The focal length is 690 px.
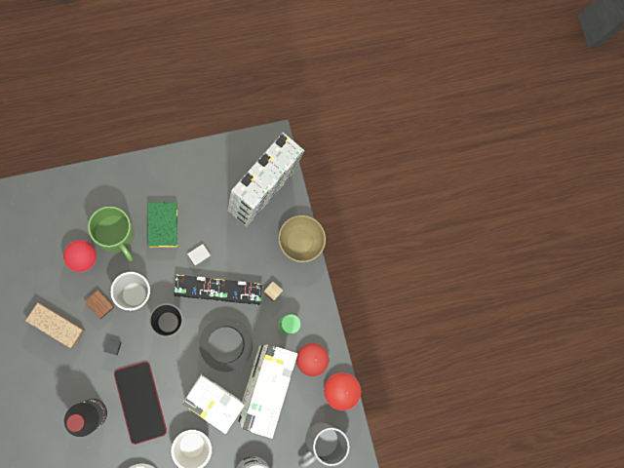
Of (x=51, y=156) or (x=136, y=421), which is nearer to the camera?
(x=136, y=421)

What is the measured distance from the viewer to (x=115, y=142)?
8.043 ft

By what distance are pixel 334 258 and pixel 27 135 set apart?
46.18 inches

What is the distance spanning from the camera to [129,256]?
141.9 centimetres

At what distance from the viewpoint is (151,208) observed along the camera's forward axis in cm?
148.3

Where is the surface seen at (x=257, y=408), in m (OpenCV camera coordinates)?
(-0.099, 0.319, 1.269)

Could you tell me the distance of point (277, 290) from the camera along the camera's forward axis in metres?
1.494

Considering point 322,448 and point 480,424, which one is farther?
point 480,424

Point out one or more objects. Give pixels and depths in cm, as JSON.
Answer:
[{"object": "bowl", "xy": [301, 239], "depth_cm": 154.6}, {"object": "sponge", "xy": [162, 224], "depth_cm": 148.1}, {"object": "block", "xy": [99, 304], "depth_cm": 143.8}]

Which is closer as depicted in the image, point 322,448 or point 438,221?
point 322,448

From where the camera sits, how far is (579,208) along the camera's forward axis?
2.689 metres

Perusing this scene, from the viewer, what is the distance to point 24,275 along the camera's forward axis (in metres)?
1.443

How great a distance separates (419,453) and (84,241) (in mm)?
1515

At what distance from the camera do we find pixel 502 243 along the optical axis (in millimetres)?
2616

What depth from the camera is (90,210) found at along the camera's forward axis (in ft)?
4.881

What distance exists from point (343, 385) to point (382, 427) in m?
1.069

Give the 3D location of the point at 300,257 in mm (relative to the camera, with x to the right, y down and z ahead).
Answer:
(-25, 53, 1528)

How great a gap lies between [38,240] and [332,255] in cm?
123.8
